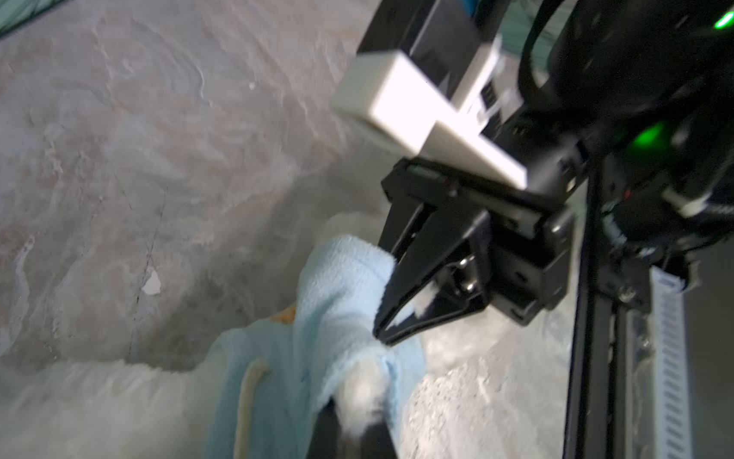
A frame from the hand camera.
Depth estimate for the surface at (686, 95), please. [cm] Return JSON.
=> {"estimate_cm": 14.4}
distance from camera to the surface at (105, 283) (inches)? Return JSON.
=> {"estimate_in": 9.2}
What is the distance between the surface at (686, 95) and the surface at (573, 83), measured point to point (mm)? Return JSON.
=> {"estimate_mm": 46}
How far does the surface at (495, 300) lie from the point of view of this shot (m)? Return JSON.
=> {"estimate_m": 0.163}
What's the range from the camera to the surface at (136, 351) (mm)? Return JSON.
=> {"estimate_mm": 221}
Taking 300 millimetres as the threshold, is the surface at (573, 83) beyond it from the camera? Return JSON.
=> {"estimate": false}
